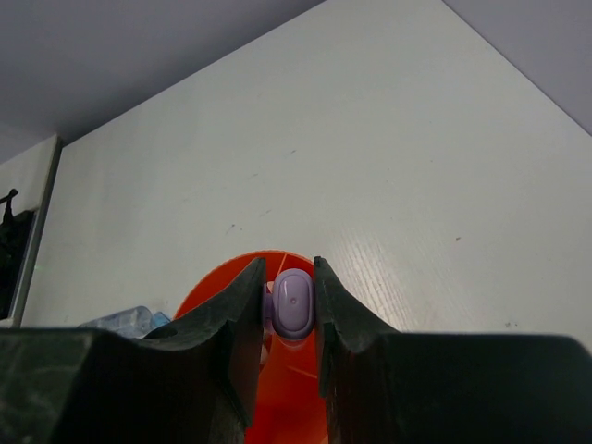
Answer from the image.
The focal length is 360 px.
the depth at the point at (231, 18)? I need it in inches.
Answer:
25.2 in
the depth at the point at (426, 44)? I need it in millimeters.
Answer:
460 mm
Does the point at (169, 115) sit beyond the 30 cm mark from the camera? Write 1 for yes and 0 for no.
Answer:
1
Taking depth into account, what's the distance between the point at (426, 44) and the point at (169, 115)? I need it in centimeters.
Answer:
41.4 cm
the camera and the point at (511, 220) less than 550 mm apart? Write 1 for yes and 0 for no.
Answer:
1
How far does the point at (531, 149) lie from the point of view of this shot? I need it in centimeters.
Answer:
33.7 cm
